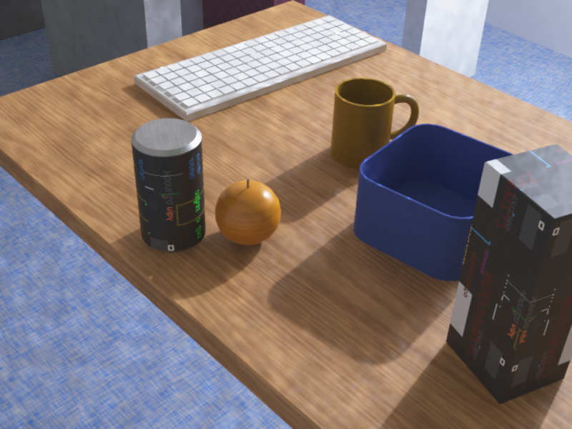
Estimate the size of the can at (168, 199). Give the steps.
True size ≈ 13.2 cm
Edges: (165, 118), (171, 251)
Size in the image = √((171 − 165)² + (251 − 118)²) = 133 px
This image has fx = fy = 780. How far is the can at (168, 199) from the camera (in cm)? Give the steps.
Distance = focal length × true size ÷ size in the image = 780 × 13.2 ÷ 133 = 77.4 cm
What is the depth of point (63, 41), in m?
2.846
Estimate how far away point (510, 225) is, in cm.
57.0
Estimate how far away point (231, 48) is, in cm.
112.8
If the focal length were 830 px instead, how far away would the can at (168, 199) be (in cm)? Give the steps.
Distance = focal length × true size ÷ size in the image = 830 × 13.2 ÷ 133 = 82.4 cm
